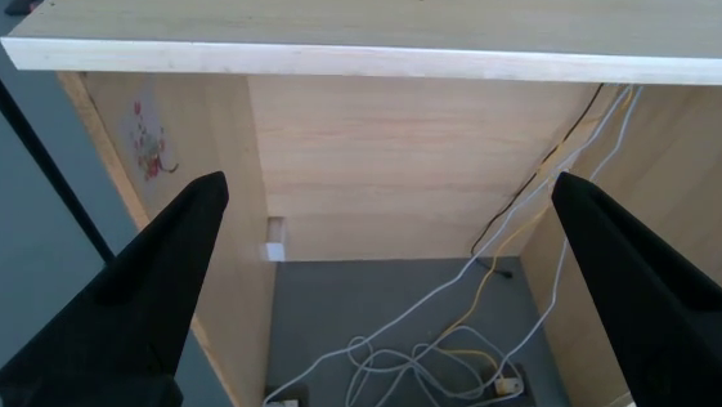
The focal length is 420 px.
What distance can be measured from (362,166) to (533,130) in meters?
0.381

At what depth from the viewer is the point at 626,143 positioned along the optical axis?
838 millimetres

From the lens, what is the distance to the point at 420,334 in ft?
3.644

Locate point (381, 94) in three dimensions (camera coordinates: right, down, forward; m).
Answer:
(0.040, -0.211, 0.826)

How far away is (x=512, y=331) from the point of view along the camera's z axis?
1133mm

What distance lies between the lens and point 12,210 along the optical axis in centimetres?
143.3

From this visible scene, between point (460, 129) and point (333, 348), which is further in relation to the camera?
point (333, 348)

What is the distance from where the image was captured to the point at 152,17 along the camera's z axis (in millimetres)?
253

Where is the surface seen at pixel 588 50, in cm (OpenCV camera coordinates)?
(13.9, -9.3, 25.7)

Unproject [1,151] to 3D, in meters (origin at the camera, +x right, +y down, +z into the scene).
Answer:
(-1.335, -0.195, 1.570)

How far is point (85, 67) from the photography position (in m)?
0.242

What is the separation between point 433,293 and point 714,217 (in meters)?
0.666

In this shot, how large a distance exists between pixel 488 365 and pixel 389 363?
0.836 feet

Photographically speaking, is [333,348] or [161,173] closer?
[161,173]

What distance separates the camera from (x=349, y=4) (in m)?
0.278

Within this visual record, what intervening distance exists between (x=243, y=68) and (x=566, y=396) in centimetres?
113.9

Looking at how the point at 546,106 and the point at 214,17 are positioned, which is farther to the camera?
the point at 546,106

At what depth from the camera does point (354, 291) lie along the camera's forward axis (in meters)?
1.166

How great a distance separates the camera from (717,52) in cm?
27.0

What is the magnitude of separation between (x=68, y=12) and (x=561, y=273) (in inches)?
43.19

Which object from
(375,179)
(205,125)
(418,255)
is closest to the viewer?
(205,125)

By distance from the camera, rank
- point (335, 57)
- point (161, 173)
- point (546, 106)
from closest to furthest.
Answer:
point (335, 57) < point (161, 173) < point (546, 106)

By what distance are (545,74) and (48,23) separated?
0.294 m
